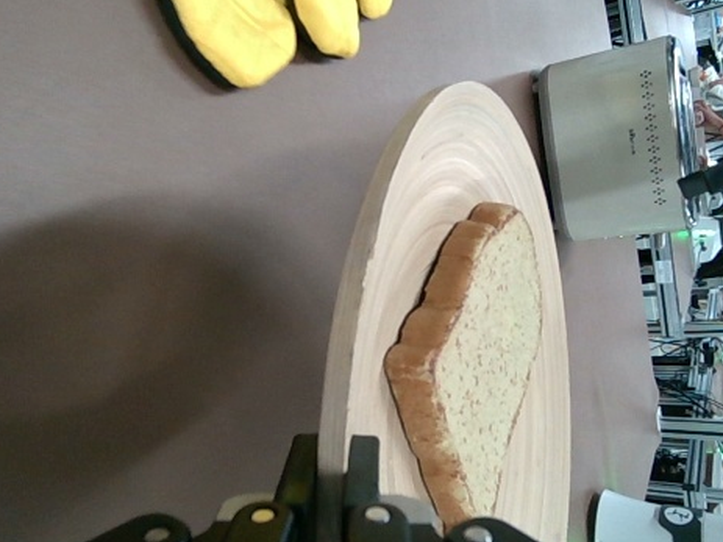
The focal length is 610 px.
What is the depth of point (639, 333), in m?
1.375
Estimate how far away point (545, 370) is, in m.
0.369
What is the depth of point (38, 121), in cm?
24.9
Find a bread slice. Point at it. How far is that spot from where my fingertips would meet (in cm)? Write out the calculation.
Where the fingertips would meet: at (333, 495), depth ≈ 16.4 cm
Bread slice: at (458, 364), depth ≈ 24.4 cm
Ahead = object depth − fingertip depth = 24.4 − 16.4 = 8.0 cm
Right of the fingertips ≈ 4.5 cm
Down from the fingertips ≈ -2.3 cm
Total distance = √(ahead² + right² + down²) = √(8.0² + 4.5² + (-2.3)²) = 9.5 cm
